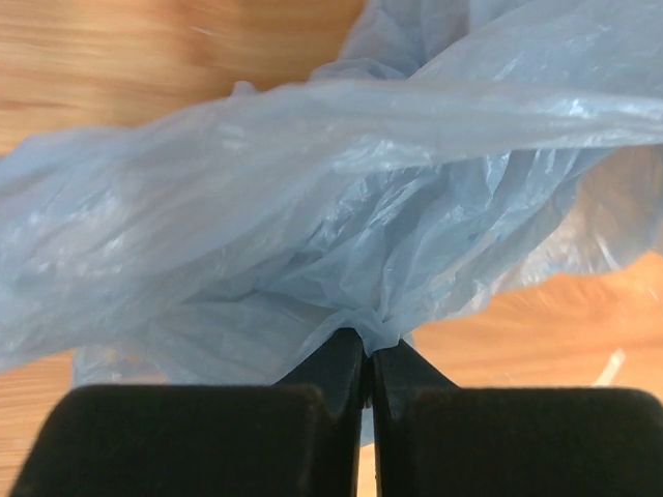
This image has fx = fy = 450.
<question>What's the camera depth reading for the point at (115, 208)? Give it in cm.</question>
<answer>15.7 centimeters</answer>
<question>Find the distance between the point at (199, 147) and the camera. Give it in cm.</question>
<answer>15.2 centimeters</answer>
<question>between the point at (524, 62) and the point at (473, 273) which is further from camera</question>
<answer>the point at (473, 273)</answer>
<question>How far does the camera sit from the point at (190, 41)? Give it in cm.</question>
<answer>17.0 centimeters</answer>
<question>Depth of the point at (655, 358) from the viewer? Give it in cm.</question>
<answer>27.1 centimeters</answer>
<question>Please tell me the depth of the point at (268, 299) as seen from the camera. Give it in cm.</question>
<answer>15.4 centimeters</answer>
